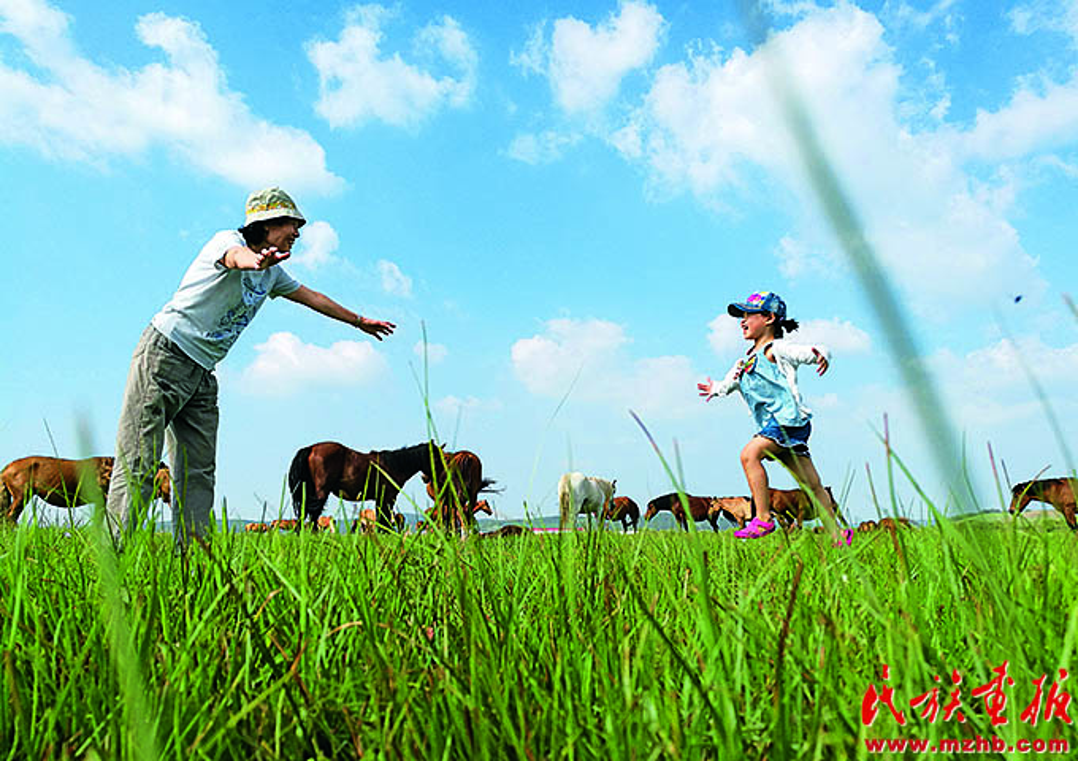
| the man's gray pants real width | 1.5 ft |
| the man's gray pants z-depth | 16.9 ft |
